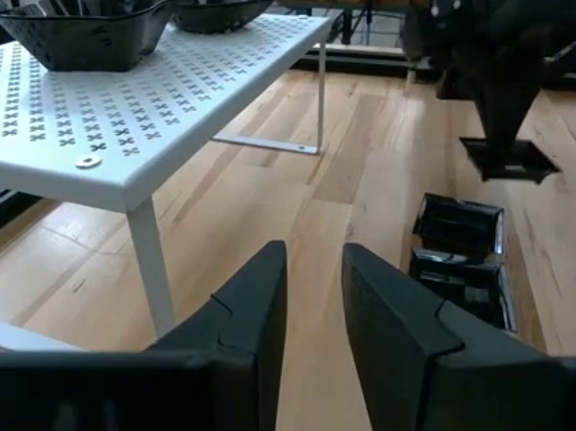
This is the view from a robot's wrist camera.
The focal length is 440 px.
With the camera held level facing south, which way from centre lies the glossy black plate located at column 89, row 33, east or west?
Answer: east
Turning the picture 90 degrees clockwise into portrait, which half would hold the white perforated stand located at column 80, row 137, the top or bottom?
Answer: top
